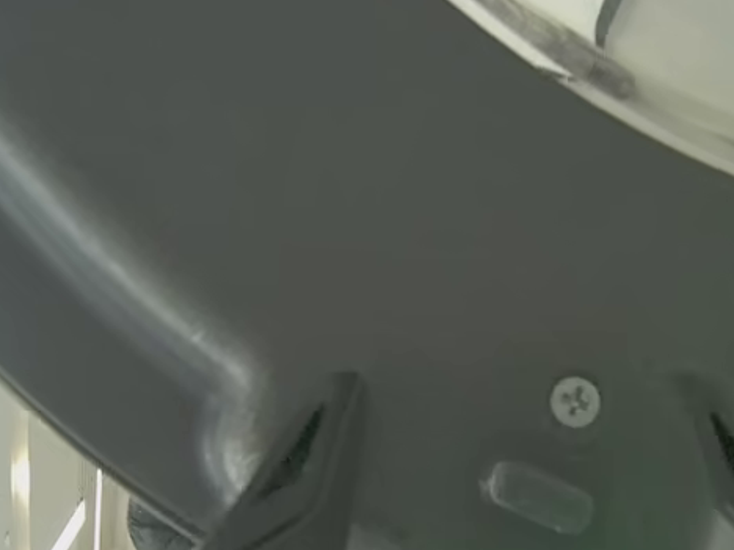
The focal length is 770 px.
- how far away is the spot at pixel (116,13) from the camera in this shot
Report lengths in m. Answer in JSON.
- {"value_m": 0.109}
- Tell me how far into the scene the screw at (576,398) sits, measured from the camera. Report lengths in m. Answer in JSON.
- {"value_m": 0.101}
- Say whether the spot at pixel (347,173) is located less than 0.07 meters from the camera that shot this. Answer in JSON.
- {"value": false}
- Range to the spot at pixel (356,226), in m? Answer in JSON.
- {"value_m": 0.107}
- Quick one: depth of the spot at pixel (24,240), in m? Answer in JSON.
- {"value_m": 0.106}
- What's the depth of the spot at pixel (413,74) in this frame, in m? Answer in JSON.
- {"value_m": 0.111}
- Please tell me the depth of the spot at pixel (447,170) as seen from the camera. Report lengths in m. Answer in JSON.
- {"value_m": 0.107}
